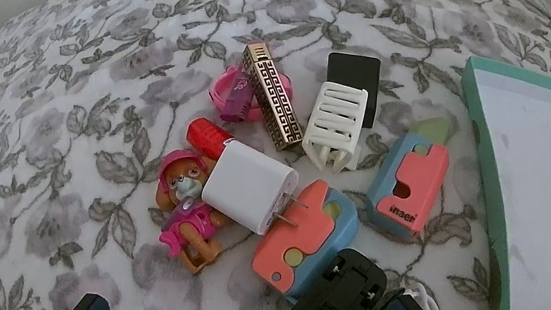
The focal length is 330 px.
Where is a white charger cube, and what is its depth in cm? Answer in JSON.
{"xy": [248, 185], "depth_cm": 17.9}
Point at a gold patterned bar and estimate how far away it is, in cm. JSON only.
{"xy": [281, 122], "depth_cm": 21.3}
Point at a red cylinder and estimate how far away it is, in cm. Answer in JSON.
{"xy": [204, 136], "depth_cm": 22.2}
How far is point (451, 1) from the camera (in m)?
0.28
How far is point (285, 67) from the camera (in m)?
0.27
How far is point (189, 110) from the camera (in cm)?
26.5
